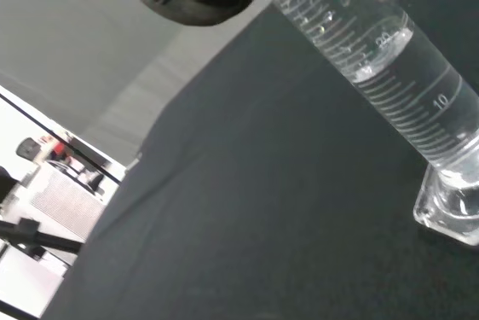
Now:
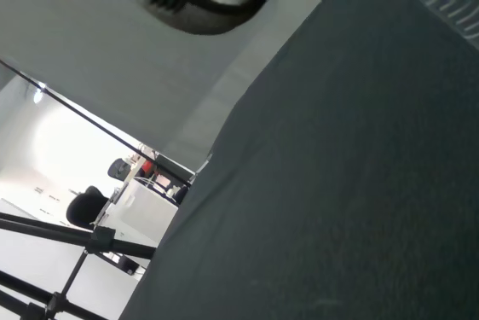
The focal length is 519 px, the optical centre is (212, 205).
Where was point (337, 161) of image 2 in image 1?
[276, 187]
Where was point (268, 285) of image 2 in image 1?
[211, 296]
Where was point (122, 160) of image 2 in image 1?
[32, 139]
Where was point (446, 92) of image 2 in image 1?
[373, 142]
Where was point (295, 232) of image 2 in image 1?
[237, 248]
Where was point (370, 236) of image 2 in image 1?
[308, 263]
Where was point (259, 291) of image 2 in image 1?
[203, 300]
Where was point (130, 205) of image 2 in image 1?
[43, 190]
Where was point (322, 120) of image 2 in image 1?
[260, 143]
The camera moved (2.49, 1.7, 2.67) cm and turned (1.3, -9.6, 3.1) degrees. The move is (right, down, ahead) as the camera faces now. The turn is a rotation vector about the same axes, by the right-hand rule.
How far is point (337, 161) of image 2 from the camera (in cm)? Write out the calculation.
Same point in image 1: (276, 187)
Lens distortion: small
With the camera's turn undone = (276, 187) rotated by (-1.3, 9.6, -3.1) degrees = (366, 192)
Parallax in y = 192 - 161 = 31 px
Pixels from centre = 192 - 205 = -13 px
Depth = (focal length * move down - pixels from centre * move ahead) / parallax = (519 * 1.7 - (-13) * 2.67) / 31 = (882.3 - (-34.71)) / 31 = 917.01 / 31 = 29.6 cm
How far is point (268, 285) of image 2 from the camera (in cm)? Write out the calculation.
Same point in image 1: (211, 296)
Lens distortion: small
With the camera's turn undone = (211, 296) rotated by (-1.3, 9.6, -3.1) degrees = (304, 307)
Parallax in x = 304 - 268 = 36 px
Pixels from centre = 304 - 212 = 92 px
Depth = (focal length * move right - pixels from centre * move ahead) / parallax = (519 * 2.49 - 92 * 2.67) / 36 = (1292.31 - 245.64) / 36 = 1046.67 / 36 = 29.1 cm
